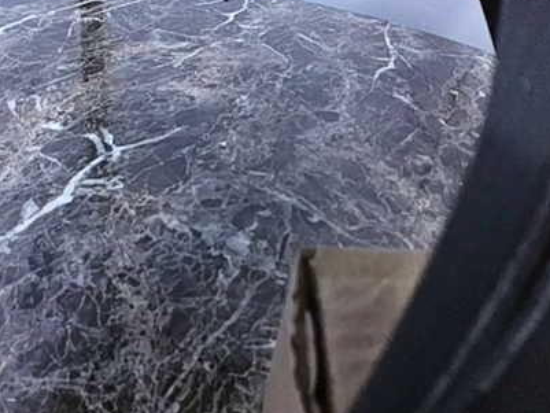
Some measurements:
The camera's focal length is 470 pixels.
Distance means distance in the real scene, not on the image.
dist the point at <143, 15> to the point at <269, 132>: 24.0 cm
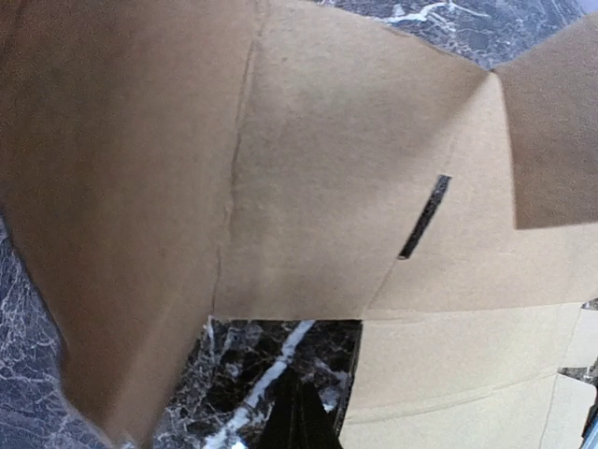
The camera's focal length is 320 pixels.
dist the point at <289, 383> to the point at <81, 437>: 10.0 cm
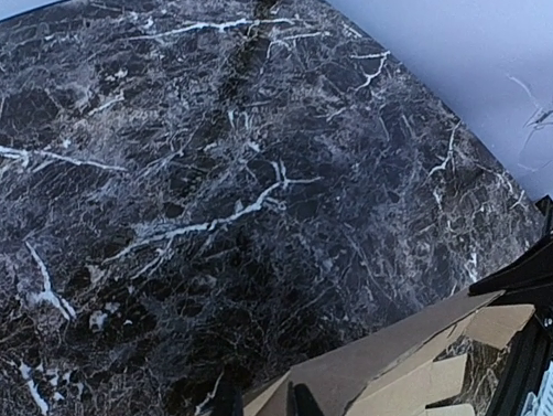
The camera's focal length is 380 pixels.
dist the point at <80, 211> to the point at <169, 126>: 12.4 cm
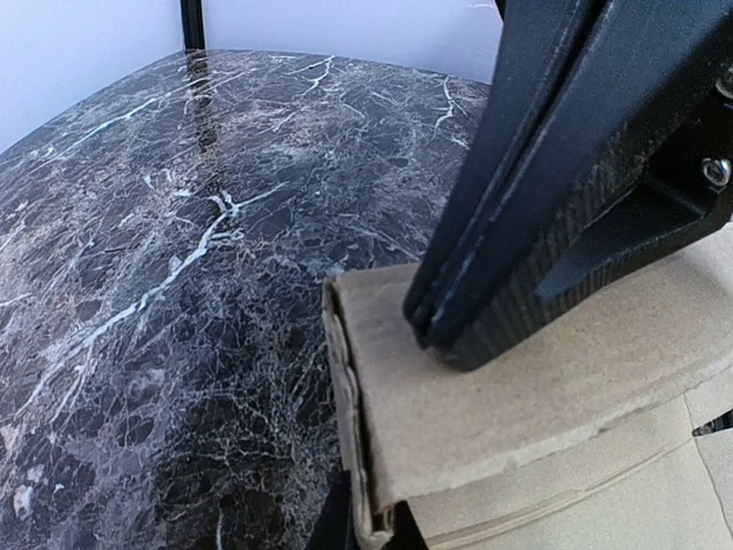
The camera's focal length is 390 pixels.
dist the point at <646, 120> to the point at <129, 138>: 41.1 cm
